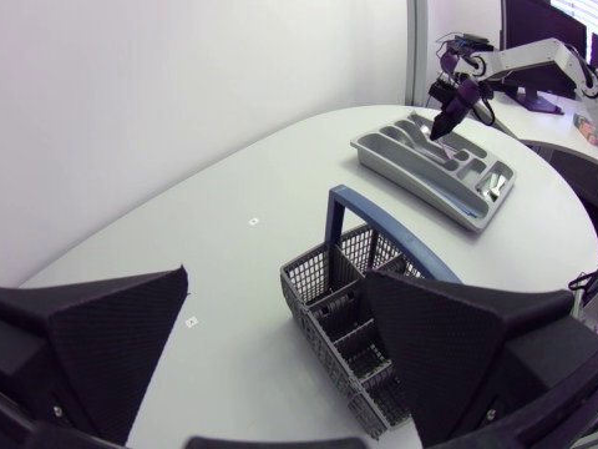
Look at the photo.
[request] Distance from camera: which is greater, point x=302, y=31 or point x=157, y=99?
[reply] point x=302, y=31
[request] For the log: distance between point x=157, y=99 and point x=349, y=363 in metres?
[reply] 0.643
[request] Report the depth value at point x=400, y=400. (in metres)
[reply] 0.294
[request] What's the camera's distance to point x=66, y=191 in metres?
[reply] 0.478
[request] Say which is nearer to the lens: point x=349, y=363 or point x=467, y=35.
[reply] point x=349, y=363
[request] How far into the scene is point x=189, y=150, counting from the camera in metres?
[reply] 0.674
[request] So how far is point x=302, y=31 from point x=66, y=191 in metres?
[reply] 0.786
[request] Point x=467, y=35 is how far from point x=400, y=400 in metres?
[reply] 1.500
